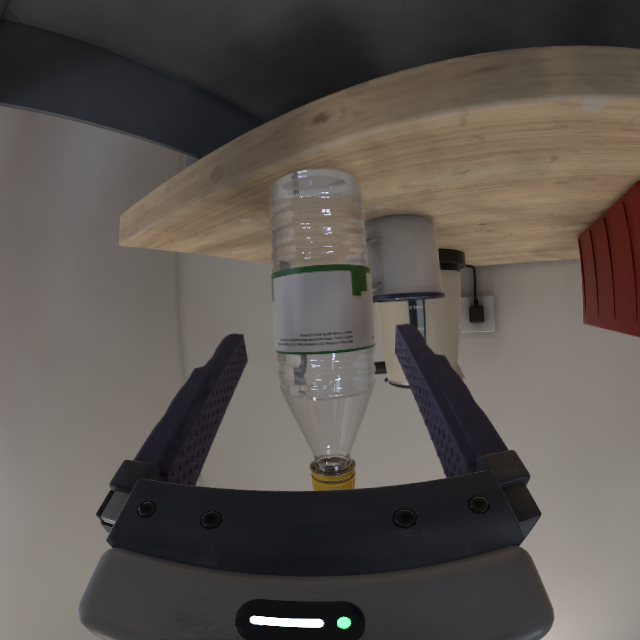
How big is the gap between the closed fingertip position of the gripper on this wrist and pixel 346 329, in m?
0.018

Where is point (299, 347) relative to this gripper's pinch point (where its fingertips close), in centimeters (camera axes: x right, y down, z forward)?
(-1.1, 0.3, 0.9)

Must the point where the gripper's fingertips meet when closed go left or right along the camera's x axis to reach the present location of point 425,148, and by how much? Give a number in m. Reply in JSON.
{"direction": "right", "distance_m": 0.060}

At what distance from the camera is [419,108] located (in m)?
0.124

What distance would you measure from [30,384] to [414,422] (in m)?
1.181

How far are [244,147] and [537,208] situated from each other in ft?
0.877

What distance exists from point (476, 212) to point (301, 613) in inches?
12.57

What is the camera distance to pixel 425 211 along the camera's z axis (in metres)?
0.271

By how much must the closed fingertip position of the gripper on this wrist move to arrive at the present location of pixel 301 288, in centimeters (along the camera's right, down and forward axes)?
(-1.0, -3.0, 0.7)

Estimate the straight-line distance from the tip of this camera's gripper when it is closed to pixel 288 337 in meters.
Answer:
0.022

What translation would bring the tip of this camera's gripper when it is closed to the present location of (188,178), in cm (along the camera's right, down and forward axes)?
(-10.4, -12.4, 4.9)

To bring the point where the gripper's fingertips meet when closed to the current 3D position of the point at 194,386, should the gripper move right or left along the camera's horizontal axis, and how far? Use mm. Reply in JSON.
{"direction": "left", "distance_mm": 49}

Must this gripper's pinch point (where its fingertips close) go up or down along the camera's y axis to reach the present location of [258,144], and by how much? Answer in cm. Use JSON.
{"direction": "up", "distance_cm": 12.5}

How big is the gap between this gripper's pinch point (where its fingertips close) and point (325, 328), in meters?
0.010

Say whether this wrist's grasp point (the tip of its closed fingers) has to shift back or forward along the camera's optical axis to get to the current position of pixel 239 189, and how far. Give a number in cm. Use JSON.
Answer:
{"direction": "forward", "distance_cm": 3.3}

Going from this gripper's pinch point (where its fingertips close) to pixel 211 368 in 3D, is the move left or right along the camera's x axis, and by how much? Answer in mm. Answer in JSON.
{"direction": "left", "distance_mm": 47}

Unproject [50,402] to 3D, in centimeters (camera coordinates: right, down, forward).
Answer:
(-89.7, 27.4, 75.1)

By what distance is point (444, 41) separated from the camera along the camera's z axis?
0.191 meters

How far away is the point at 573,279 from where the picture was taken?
1.773 ft

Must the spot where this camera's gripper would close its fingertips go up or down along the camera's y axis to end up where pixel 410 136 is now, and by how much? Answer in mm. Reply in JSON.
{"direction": "up", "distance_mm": 109}
